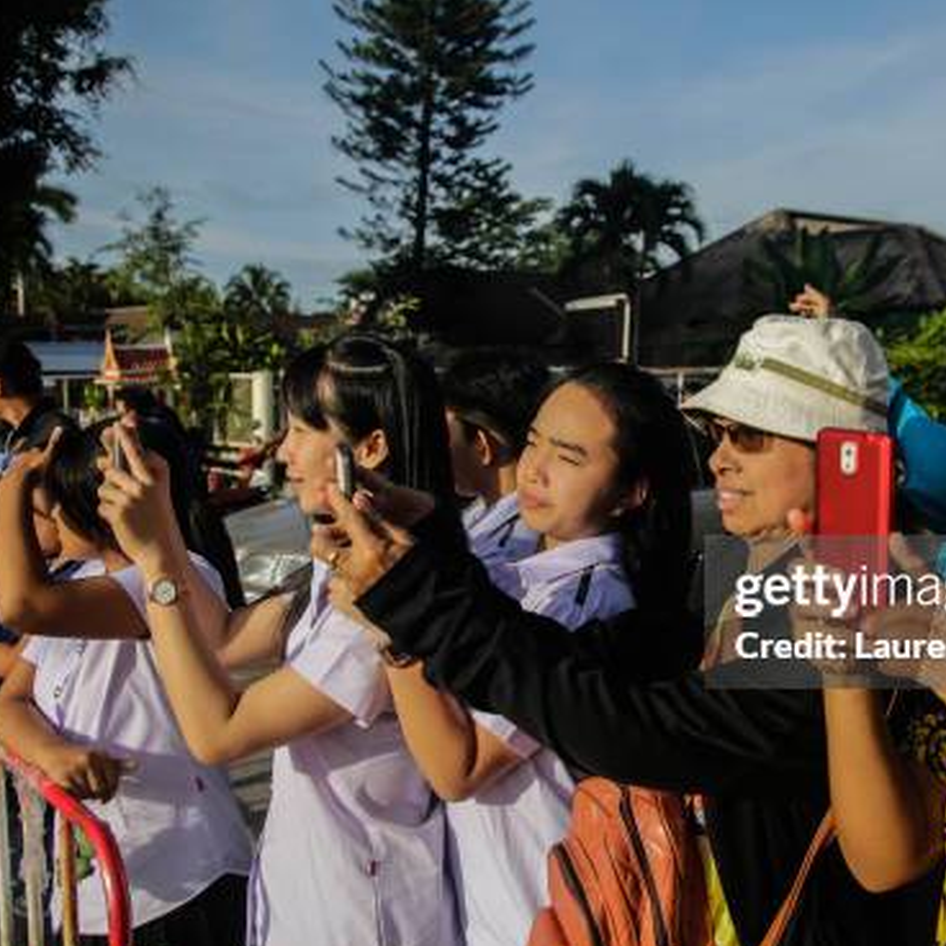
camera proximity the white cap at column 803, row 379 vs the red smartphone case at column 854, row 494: the red smartphone case
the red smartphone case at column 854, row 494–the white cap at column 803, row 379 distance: 54.2 centimeters
